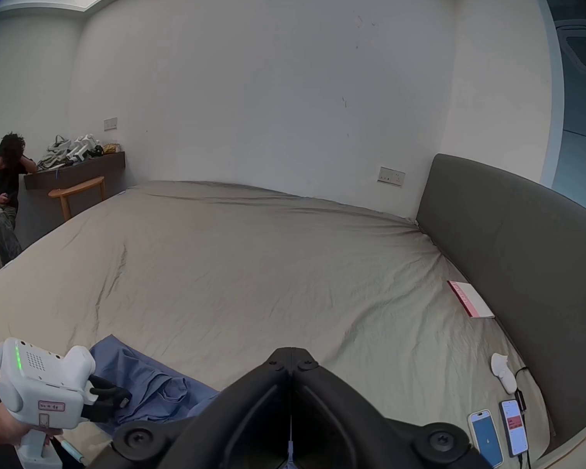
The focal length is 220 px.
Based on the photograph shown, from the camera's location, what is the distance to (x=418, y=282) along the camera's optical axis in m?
0.714

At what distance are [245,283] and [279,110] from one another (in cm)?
111.6

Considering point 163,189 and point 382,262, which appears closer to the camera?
point 382,262

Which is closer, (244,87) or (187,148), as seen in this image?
(244,87)

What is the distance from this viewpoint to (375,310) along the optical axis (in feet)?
1.827

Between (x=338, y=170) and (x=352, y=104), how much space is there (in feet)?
1.417

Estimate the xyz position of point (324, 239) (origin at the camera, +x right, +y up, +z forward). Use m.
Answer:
(0.134, -0.021, 0.913)

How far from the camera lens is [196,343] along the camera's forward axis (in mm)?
389

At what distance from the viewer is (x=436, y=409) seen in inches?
11.25

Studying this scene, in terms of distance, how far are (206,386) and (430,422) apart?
1.449ft

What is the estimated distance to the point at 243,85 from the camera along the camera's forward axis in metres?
1.174

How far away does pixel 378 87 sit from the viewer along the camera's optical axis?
1.107 meters

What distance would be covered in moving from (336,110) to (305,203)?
62.1 cm

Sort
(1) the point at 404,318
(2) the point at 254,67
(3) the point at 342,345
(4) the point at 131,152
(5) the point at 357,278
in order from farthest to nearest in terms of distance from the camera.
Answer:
(4) the point at 131,152 → (2) the point at 254,67 → (5) the point at 357,278 → (1) the point at 404,318 → (3) the point at 342,345

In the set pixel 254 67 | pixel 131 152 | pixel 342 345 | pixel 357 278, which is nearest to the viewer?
pixel 342 345

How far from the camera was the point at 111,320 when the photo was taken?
37.7 centimetres

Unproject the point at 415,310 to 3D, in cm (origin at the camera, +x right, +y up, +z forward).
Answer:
(37.2, -22.2, 57.0)

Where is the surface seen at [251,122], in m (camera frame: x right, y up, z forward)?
(-0.264, 0.717, 1.275)

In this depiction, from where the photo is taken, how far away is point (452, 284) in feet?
2.385

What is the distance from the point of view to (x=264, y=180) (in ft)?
4.697

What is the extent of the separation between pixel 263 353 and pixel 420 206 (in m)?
1.379

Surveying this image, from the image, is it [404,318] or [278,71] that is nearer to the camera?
[404,318]

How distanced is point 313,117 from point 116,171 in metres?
1.644
